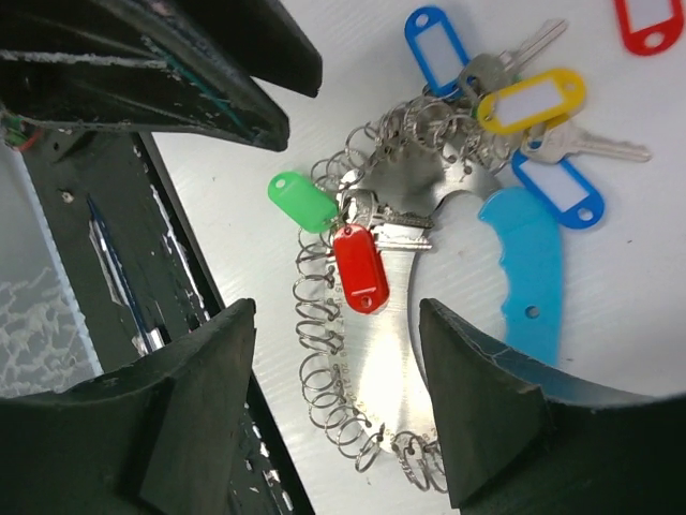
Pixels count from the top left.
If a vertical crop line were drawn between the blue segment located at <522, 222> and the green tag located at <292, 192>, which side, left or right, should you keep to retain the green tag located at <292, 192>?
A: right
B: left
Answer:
B
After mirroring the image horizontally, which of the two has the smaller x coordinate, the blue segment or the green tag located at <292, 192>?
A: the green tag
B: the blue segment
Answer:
B
